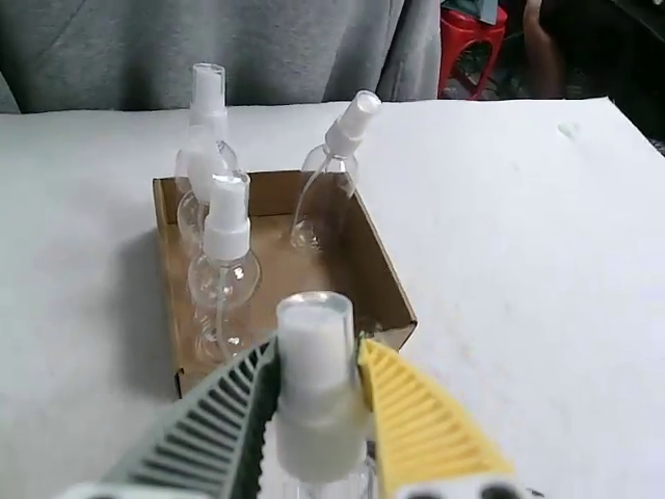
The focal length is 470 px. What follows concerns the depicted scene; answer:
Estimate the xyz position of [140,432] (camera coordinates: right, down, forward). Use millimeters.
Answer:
(-114, 107, 279)

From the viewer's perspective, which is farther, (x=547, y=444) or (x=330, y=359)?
(x=547, y=444)

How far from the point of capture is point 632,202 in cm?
51.2

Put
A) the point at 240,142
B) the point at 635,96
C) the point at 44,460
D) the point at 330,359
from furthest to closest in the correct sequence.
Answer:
the point at 635,96, the point at 240,142, the point at 44,460, the point at 330,359

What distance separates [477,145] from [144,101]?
0.351 m

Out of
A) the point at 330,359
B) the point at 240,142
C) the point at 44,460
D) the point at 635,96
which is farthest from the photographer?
the point at 635,96

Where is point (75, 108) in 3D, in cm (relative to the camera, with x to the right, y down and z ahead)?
(-24.9, -13.7, 45.3)

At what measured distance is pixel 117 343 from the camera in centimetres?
30.9

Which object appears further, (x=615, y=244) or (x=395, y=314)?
(x=615, y=244)

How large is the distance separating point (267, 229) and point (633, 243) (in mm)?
363

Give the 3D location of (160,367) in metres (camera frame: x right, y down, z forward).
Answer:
(-0.112, 0.075, 0.305)

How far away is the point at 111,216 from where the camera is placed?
37.0 centimetres

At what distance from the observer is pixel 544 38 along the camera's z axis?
156.5cm

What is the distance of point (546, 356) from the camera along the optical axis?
0.369 m

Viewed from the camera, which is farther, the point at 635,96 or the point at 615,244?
the point at 635,96

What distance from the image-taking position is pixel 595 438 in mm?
334

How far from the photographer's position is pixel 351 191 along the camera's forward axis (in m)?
0.356

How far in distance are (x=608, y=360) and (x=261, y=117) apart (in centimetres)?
38.3

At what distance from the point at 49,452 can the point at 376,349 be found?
24.0 centimetres

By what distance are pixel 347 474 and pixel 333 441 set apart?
0.50 inches

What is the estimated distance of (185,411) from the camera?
93 mm

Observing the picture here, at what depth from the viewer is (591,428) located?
338mm

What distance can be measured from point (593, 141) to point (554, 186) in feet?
0.402
